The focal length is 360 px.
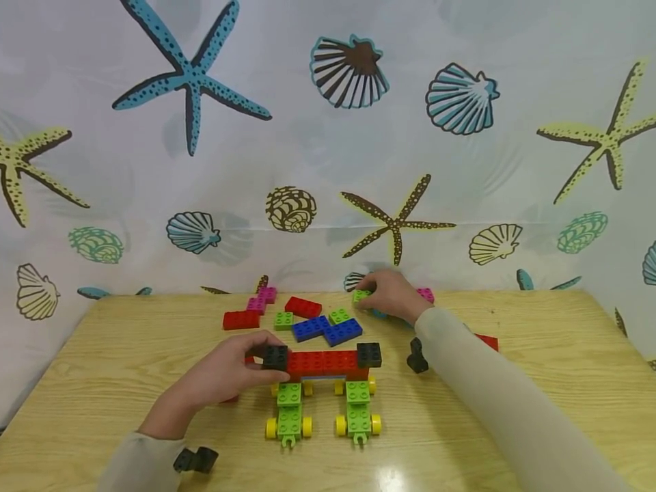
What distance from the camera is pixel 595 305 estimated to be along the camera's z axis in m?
0.700

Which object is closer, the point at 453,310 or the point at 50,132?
the point at 50,132

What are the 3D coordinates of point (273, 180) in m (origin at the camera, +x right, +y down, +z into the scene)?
(-0.082, -0.111, 0.552)

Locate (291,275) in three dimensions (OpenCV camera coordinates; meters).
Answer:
(-0.072, 0.065, 0.711)

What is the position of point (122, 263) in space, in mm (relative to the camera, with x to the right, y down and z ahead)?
(-385, 36, 686)

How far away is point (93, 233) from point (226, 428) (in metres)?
0.416

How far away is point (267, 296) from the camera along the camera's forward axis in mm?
714

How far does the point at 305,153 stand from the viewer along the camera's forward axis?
1.718 ft

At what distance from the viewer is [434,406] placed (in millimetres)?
547

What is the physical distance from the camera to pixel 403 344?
24.74 inches

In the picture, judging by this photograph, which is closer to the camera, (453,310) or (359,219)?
(359,219)

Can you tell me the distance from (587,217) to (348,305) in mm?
453

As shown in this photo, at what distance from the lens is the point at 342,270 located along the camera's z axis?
700 millimetres

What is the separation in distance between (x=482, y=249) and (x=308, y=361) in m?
0.388

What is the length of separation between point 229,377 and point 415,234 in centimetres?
38.8

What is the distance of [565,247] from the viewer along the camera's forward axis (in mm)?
657

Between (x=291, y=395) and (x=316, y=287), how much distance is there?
27.0 cm

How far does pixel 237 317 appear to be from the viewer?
0.674m

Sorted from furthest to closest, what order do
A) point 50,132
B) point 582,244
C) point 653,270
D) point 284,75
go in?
point 582,244 > point 653,270 > point 50,132 > point 284,75

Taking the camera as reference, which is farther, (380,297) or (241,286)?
(241,286)

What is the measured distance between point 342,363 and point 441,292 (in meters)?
0.331

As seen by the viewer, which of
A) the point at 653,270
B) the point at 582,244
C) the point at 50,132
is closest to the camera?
the point at 50,132

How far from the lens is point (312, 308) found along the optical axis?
68.9 centimetres
